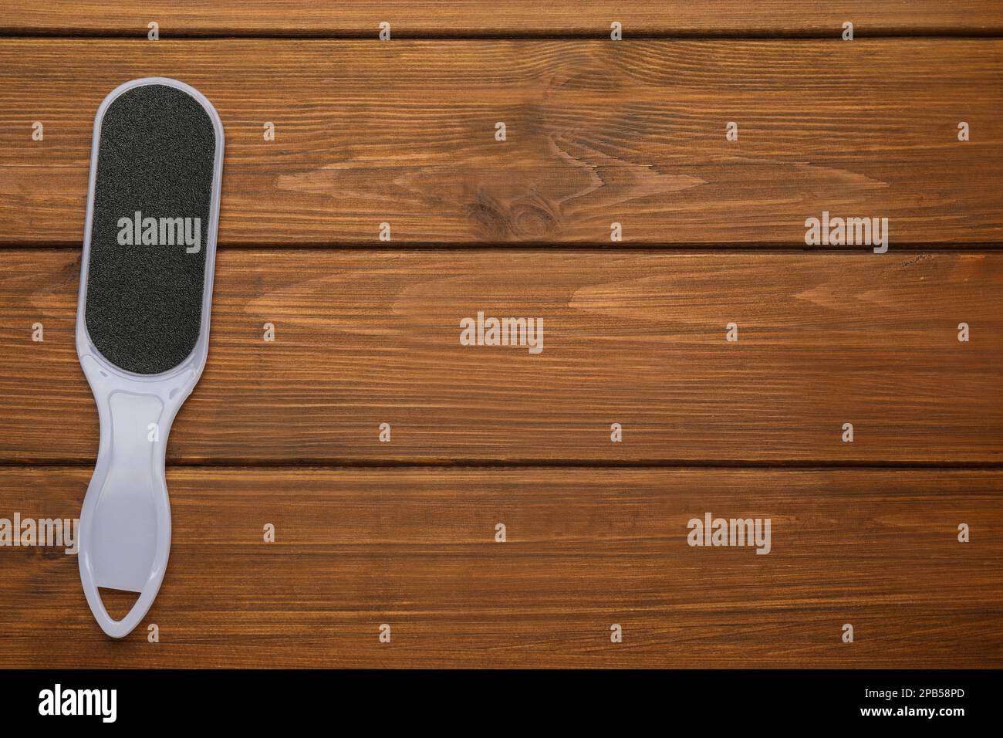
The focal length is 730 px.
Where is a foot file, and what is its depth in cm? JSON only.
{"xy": [140, 323], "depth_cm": 33.5}
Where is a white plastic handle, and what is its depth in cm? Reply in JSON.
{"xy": [127, 489], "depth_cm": 33.2}
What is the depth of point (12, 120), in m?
0.35
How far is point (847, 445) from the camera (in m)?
0.34
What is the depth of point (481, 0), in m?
0.35
